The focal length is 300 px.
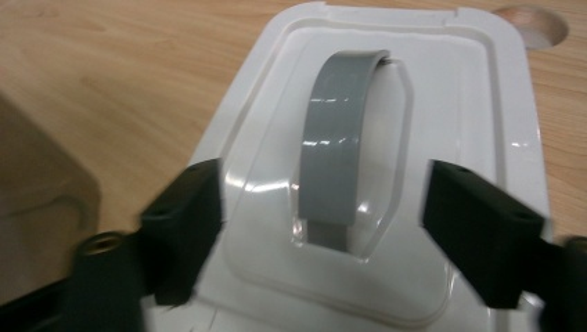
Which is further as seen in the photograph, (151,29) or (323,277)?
(151,29)

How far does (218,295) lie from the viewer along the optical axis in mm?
136

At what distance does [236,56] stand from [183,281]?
192 millimetres

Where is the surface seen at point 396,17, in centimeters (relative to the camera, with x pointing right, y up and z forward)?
(7.2, 10.3, 20.8)

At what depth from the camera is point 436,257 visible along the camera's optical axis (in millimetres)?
130

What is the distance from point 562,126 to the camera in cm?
15.9

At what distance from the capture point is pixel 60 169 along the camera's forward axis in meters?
0.189

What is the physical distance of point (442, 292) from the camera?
124mm

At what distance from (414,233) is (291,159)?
0.070 meters

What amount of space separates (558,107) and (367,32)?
0.393 feet

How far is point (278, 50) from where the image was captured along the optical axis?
20.9 centimetres

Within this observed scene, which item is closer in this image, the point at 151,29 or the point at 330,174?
the point at 330,174

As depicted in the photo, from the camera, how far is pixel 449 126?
0.158 meters

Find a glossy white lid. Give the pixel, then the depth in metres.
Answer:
(478,104), 0.162 metres

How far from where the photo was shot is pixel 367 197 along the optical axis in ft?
0.482

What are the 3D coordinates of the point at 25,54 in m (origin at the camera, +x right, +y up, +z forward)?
(-0.235, 0.098, 0.263)

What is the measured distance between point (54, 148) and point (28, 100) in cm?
6.5

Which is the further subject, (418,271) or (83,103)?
(83,103)

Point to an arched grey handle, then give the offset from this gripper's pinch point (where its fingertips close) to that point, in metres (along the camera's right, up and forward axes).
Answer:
(339,159), offset (0.010, 0.009, 0.008)
